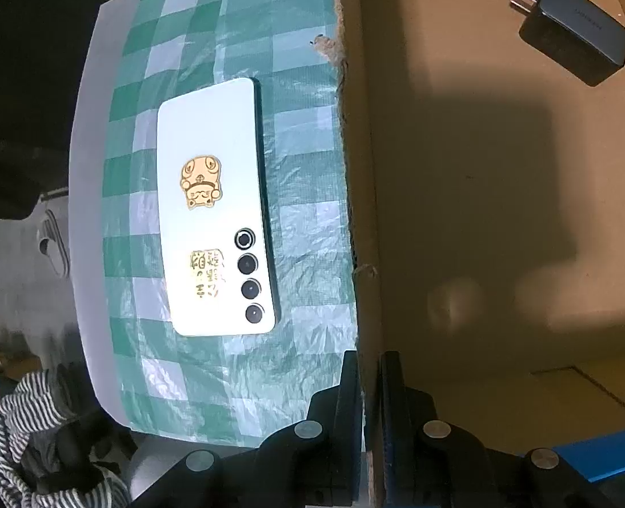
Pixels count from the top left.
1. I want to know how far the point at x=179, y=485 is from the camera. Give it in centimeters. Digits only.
6.0
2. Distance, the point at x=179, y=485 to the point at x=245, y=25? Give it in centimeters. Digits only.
25.7
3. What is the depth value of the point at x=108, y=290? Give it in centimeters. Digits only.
23.9
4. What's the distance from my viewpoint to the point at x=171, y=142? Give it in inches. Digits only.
8.6
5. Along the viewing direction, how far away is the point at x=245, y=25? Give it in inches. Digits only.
8.2
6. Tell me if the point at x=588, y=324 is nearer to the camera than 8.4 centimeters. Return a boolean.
False
